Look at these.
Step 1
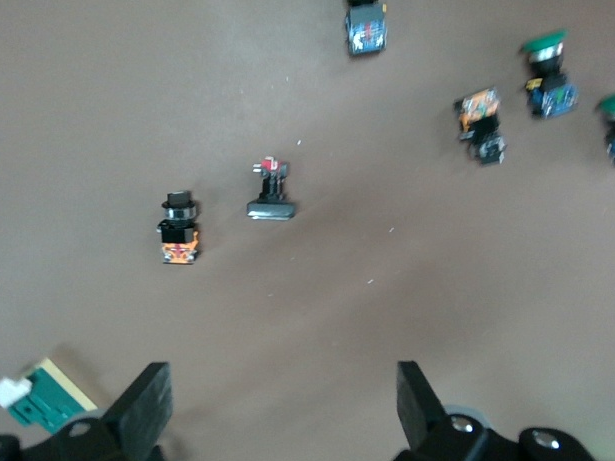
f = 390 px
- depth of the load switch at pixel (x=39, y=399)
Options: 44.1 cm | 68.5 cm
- 44.1 cm
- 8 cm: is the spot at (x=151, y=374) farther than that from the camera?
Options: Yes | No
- Yes
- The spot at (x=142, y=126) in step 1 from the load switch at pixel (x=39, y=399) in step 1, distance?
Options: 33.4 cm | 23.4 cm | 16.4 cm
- 33.4 cm
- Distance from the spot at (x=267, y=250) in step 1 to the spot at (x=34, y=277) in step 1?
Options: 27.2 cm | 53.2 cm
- 27.2 cm
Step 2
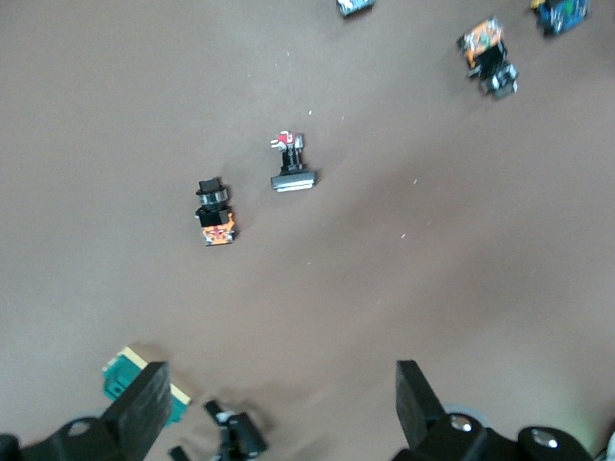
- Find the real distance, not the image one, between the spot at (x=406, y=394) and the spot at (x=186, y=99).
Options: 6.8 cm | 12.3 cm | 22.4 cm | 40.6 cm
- 40.6 cm
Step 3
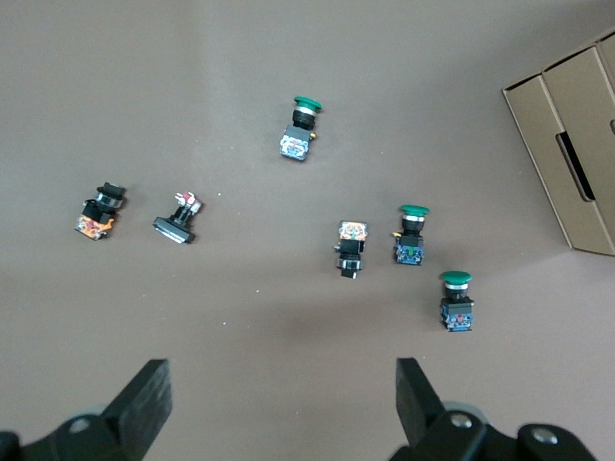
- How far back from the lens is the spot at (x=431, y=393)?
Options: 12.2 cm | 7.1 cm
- 12.2 cm
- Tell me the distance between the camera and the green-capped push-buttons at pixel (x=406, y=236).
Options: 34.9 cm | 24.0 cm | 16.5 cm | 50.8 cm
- 50.8 cm
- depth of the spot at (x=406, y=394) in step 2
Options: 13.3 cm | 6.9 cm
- 13.3 cm
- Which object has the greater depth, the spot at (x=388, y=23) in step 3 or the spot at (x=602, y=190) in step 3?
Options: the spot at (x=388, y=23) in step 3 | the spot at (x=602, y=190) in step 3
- the spot at (x=388, y=23) in step 3
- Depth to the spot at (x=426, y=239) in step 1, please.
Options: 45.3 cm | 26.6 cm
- 45.3 cm
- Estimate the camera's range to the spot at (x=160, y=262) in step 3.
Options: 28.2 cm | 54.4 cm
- 54.4 cm
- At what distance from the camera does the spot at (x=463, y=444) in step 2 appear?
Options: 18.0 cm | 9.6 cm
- 9.6 cm
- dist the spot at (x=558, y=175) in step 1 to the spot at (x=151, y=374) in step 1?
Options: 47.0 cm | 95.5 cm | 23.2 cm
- 47.0 cm
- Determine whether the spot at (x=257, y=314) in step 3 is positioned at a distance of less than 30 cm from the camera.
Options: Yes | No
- No
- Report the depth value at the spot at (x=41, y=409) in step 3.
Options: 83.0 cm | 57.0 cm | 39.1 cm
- 57.0 cm
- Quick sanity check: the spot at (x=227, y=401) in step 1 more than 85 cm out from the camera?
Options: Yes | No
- No
